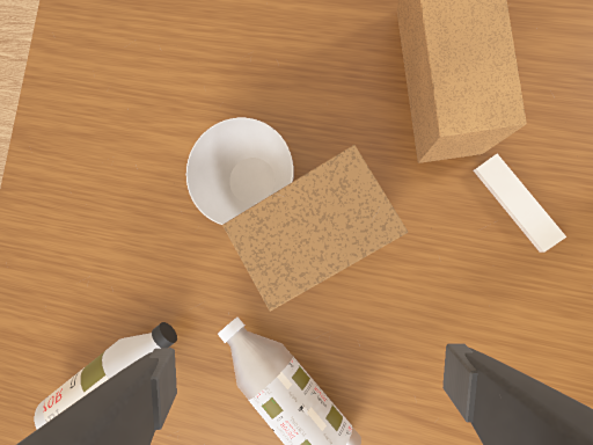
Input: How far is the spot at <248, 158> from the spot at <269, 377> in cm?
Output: 26.7 centimeters
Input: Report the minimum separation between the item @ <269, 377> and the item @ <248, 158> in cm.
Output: 10.8 centimeters
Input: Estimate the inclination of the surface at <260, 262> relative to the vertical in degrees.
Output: 90°
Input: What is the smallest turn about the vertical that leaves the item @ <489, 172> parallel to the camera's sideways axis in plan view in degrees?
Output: 54°
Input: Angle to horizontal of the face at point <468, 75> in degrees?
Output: 0°
